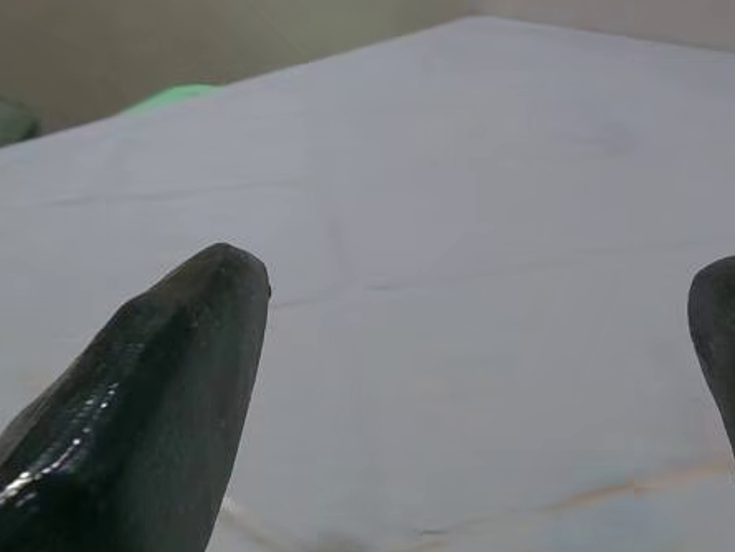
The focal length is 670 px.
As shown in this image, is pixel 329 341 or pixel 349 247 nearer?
pixel 329 341

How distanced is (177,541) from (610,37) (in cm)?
85.8

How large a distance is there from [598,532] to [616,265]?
0.14 m

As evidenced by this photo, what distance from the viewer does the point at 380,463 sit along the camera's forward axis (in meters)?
0.20

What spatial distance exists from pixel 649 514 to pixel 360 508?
7.9 cm

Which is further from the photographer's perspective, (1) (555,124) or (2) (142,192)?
(1) (555,124)

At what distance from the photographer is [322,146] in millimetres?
406

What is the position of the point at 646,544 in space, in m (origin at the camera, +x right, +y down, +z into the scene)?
(0.073, 0.070, 0.173)

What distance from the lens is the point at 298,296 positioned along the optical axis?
0.27m

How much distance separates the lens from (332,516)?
0.603 feet

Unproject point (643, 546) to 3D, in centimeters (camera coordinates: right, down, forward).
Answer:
(7.2, 7.1, 17.3)

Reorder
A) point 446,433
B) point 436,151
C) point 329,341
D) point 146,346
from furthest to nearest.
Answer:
point 436,151 → point 329,341 → point 446,433 → point 146,346

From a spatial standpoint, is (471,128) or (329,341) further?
(471,128)

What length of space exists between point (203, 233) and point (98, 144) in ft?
0.43

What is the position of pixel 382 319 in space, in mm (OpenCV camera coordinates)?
(6, 16, 255)

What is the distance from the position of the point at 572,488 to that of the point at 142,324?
15.3 cm

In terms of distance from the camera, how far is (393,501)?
0.19 meters

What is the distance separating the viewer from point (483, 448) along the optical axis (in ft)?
0.67

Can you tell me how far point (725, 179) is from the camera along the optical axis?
38.0cm

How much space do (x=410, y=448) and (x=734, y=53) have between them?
2.630 feet

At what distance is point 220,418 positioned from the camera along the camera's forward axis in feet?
0.28

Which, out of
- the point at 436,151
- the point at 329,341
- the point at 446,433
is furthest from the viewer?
the point at 436,151

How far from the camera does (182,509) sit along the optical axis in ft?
0.24
